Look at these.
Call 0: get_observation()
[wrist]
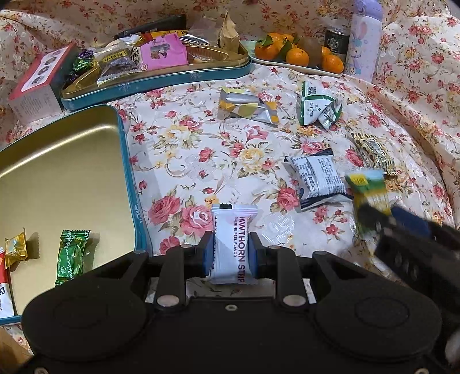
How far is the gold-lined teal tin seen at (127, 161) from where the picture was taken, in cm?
~16.5 cm.
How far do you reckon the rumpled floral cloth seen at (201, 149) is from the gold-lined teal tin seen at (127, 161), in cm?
~7.9 cm.
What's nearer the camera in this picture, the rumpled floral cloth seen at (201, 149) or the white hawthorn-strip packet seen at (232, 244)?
The white hawthorn-strip packet.
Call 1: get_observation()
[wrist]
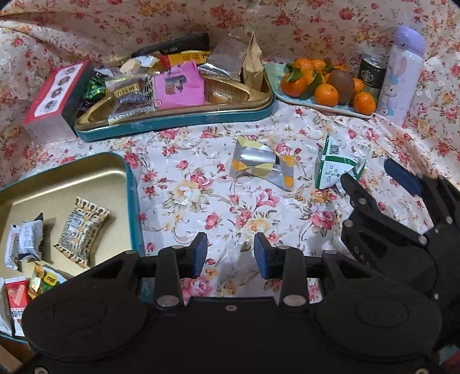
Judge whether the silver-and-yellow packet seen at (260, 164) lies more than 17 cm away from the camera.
Yes.
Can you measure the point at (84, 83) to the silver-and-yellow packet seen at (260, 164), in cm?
~31.8 cm.
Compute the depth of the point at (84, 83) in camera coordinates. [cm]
~26.5 cm.
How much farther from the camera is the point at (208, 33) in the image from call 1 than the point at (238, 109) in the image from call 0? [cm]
8.5 cm.
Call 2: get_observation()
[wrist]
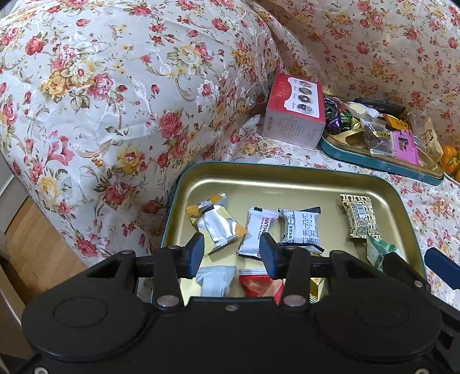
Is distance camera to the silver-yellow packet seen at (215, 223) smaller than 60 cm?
Yes.
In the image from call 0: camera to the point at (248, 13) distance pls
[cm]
~32.8 cm.
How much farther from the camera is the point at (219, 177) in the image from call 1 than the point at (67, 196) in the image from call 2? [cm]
11.1 cm.
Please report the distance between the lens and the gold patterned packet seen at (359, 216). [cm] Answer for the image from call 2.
~24.1 cm.
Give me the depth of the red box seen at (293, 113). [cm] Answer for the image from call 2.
~31.3 cm.
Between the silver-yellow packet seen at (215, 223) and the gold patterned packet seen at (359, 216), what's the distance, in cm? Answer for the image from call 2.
~18.3 cm.
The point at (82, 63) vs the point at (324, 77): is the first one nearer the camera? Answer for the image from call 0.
Yes.
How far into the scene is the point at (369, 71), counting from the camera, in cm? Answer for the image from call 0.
~31.7 cm.
